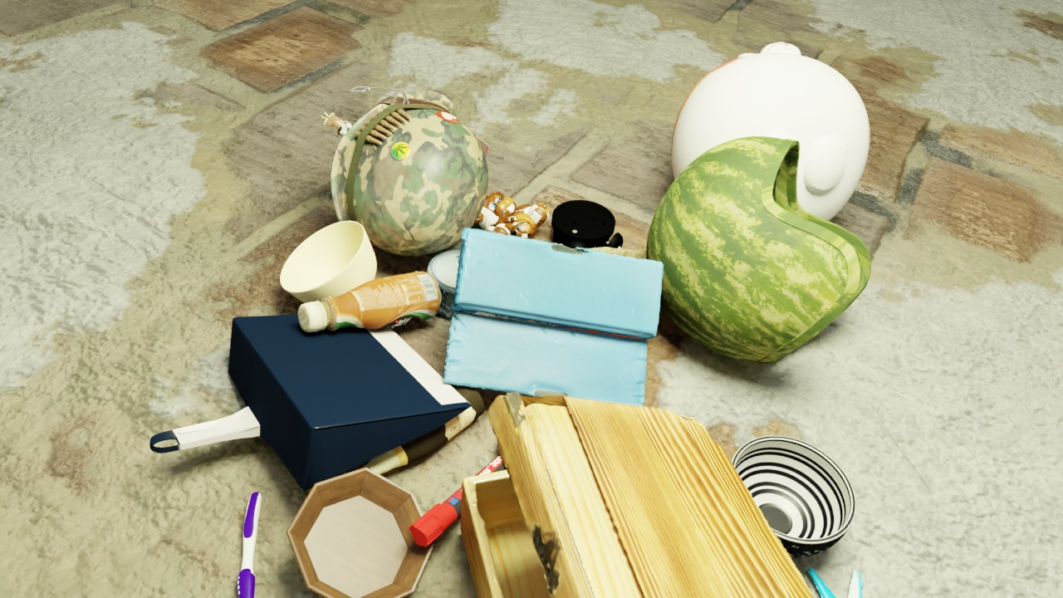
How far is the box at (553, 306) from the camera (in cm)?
83.6
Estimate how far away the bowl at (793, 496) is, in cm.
75.0
